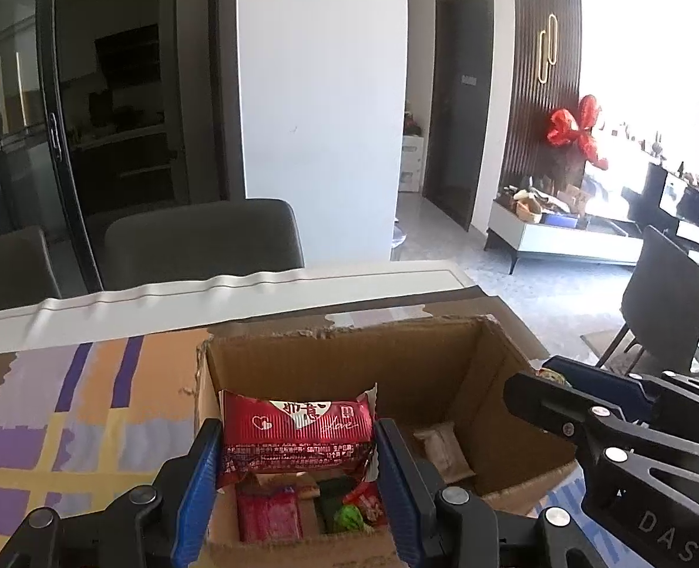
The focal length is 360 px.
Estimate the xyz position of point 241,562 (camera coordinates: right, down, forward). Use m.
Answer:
(-0.049, 0.137, 0.134)

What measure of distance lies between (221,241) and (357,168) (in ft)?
2.782

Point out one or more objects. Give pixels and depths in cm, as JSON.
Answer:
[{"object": "red pack", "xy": [298, 428], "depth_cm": 9.9}, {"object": "pink packet", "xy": [270, 515], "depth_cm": 23.8}, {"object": "pale packet", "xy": [443, 450], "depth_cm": 29.7}, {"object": "box", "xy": [420, 348], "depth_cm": 28.2}]

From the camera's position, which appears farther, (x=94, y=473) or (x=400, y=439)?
(x=94, y=473)

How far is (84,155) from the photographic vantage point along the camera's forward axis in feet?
7.982

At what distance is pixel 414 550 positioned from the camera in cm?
6.2

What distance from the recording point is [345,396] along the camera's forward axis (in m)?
0.291

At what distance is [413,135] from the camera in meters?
3.300

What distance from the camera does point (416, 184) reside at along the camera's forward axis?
3569 mm

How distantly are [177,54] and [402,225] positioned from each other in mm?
2066

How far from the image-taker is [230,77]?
1029 mm

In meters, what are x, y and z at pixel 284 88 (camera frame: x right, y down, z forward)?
(-0.196, -0.681, 1.102)

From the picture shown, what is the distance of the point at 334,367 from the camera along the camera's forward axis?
271mm

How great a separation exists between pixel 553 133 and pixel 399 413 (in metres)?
2.547

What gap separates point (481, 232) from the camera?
2636 millimetres

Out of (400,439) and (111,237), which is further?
(111,237)

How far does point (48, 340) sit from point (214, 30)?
43.80 inches

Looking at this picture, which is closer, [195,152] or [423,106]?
[195,152]
